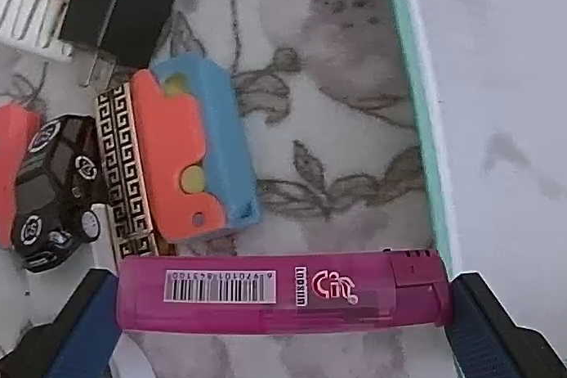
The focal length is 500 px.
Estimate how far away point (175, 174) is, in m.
0.177
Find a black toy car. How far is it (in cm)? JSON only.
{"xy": [58, 177], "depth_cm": 17.4}
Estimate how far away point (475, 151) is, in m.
0.159
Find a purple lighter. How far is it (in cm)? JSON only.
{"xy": [390, 288], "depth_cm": 10.9}
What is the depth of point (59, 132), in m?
0.188
